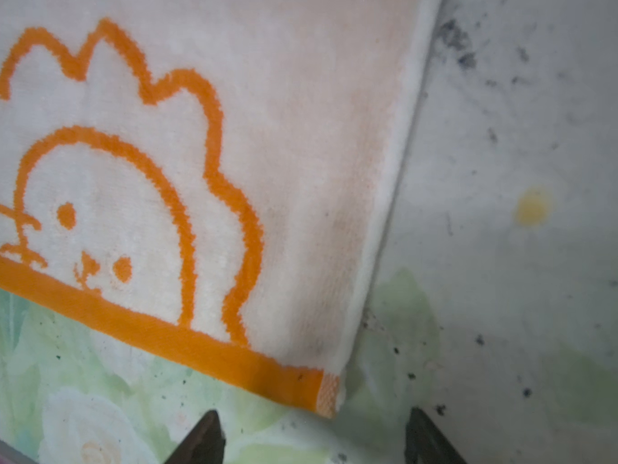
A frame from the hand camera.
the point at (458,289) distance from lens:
3 inches
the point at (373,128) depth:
3 inches
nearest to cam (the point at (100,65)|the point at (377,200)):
the point at (377,200)
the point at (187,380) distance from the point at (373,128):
4 inches
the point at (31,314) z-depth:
6 inches
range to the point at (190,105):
4 inches
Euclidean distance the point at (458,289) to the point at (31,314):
8 inches
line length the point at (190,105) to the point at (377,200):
3 inches
